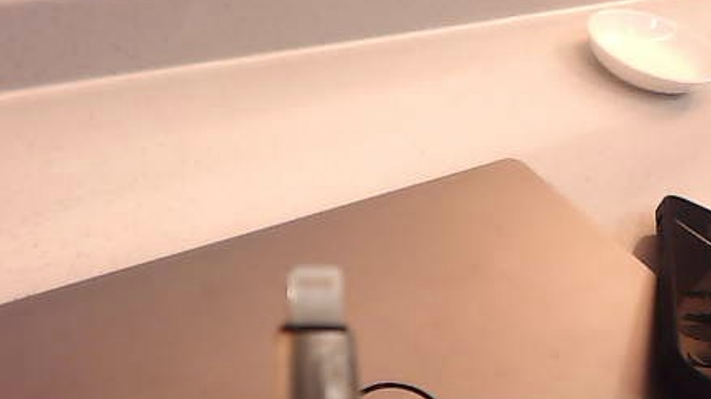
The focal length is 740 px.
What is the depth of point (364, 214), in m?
0.34
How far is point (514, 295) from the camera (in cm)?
32.2
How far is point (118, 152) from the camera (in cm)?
37.2
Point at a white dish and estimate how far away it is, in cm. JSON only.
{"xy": [651, 49], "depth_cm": 56.6}
